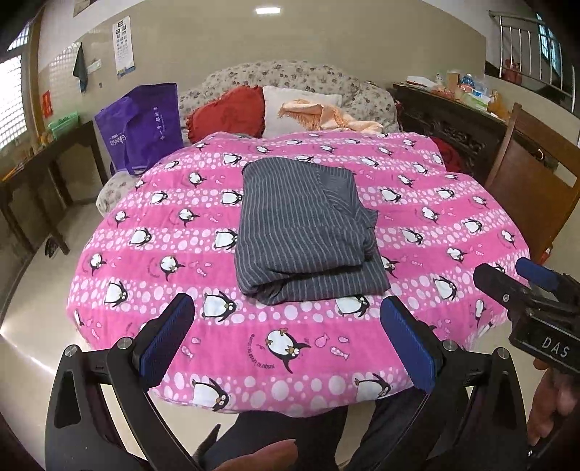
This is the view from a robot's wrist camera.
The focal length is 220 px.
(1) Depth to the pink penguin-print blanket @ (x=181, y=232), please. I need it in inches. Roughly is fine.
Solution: 16 inches.
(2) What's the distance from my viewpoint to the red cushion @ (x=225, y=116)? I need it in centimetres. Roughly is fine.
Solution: 95 centimetres.
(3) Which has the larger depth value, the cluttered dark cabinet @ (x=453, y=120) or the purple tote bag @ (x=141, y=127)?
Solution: The cluttered dark cabinet.
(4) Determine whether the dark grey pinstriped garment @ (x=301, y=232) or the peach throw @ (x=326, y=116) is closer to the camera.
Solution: The dark grey pinstriped garment.
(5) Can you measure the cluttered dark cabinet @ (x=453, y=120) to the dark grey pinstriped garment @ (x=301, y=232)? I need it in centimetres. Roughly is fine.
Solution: 110 centimetres.
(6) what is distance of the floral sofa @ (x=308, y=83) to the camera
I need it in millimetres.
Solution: 994 millimetres.
